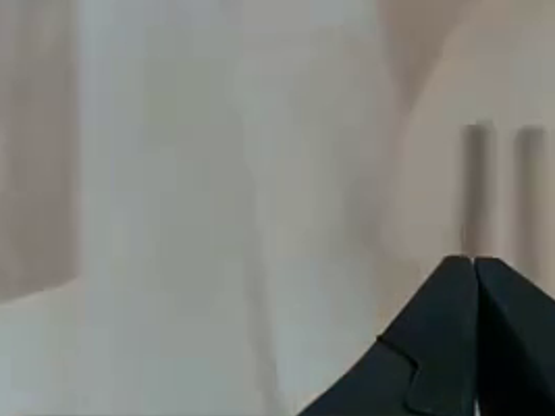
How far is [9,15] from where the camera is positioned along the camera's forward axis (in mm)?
226

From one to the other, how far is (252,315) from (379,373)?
9.4 centimetres

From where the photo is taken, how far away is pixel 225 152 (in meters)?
0.18

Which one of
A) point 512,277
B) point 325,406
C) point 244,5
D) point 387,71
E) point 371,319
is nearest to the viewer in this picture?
point 325,406

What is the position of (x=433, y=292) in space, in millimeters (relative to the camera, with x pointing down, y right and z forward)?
(11, 20, 86)

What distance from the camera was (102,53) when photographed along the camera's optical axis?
0.682 feet

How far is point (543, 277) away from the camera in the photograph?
0.466 feet

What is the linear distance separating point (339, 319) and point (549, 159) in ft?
0.20

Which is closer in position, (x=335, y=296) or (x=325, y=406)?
(x=325, y=406)

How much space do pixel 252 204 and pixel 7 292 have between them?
62 mm

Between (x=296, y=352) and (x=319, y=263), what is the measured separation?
0.069ft

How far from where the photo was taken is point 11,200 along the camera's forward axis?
0.19 m

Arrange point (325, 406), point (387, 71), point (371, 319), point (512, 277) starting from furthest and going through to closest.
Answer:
point (387, 71), point (371, 319), point (512, 277), point (325, 406)

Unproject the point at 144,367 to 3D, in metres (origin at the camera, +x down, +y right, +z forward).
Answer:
(0.035, -0.028, 0.161)

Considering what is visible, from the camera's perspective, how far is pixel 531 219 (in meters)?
0.15

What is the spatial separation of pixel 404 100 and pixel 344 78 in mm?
19

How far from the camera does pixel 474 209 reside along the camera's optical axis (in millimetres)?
154

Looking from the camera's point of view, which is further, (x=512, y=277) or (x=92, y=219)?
(x=92, y=219)

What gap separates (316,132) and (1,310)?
0.09m

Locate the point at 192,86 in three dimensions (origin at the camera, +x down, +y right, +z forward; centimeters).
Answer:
(-3.4, -2.3, 19.3)

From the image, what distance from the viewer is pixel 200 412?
15.2 centimetres

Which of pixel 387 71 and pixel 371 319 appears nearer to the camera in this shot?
pixel 371 319

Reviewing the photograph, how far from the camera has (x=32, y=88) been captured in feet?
0.69
